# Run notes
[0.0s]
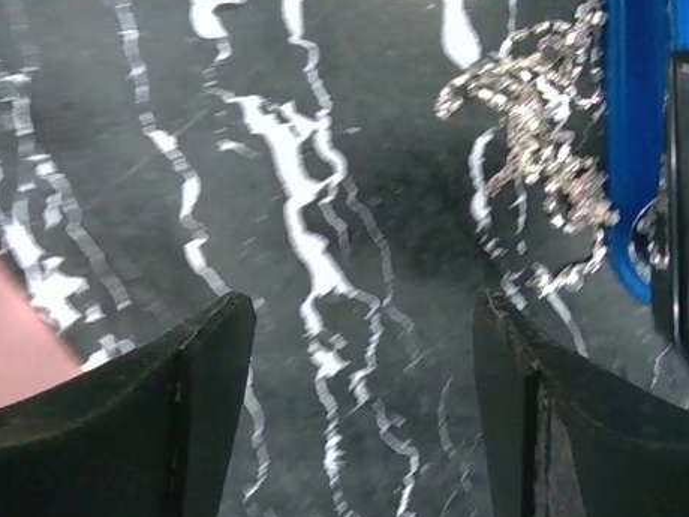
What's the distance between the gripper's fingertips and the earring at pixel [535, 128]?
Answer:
6.7cm.
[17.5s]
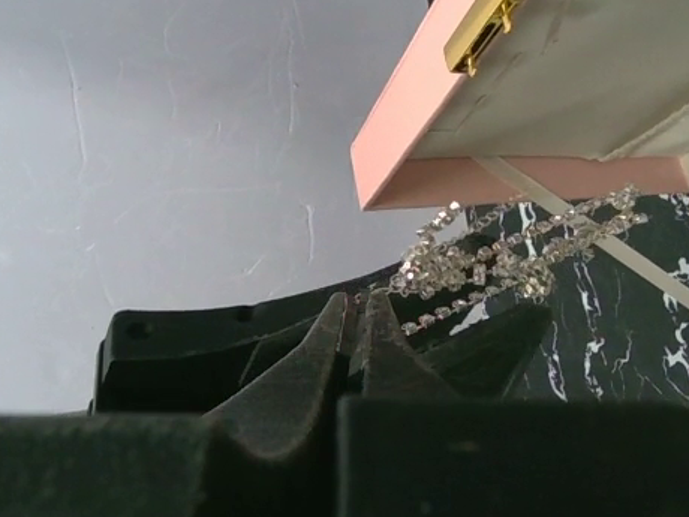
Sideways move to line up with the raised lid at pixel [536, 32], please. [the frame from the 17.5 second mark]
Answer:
Right by 5.1cm.
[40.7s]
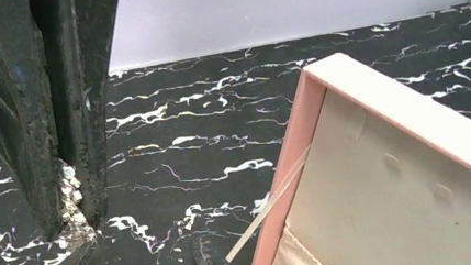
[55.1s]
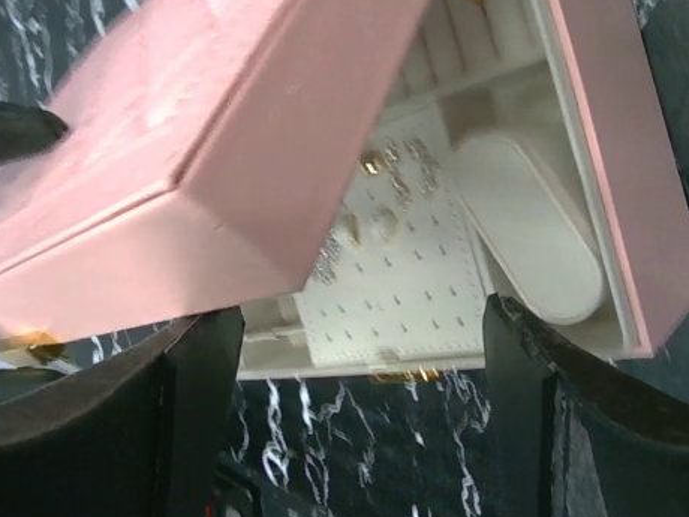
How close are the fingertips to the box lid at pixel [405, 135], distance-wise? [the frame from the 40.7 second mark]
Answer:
13.1cm.
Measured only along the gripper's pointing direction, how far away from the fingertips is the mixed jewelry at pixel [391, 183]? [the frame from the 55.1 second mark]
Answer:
9.9cm.
